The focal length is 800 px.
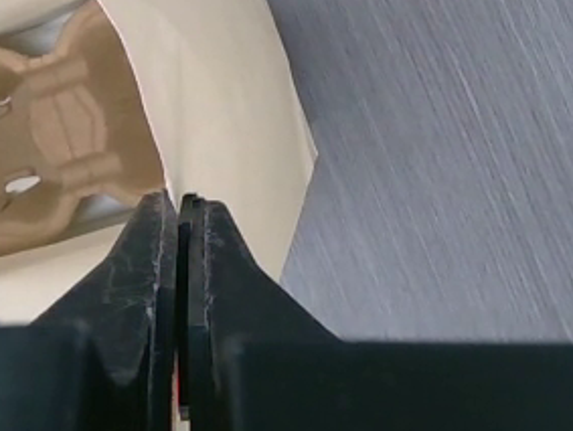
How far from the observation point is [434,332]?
456 millimetres

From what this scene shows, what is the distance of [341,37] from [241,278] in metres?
0.338

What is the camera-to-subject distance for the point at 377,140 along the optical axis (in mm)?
434

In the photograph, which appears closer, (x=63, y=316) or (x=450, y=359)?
(x=450, y=359)

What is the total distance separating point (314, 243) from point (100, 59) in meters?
0.171

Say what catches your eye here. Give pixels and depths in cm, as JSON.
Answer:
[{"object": "cup carrier", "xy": [9, 142], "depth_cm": 34.2}]

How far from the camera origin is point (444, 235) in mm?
446

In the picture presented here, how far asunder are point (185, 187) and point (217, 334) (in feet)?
0.218

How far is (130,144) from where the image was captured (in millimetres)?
336

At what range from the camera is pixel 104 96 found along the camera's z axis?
13.05 inches

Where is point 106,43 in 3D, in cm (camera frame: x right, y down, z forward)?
(-7.5, -7.2, 32.1)

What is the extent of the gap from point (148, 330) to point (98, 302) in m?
0.011

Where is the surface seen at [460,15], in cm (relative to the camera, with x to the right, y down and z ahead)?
(9.2, -10.7, 42.3)

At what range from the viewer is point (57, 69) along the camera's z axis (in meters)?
0.325

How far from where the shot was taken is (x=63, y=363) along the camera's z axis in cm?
4.0

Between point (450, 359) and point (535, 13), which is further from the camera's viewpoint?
point (535, 13)

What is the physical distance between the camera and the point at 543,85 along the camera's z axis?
0.433 meters

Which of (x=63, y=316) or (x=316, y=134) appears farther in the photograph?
(x=316, y=134)
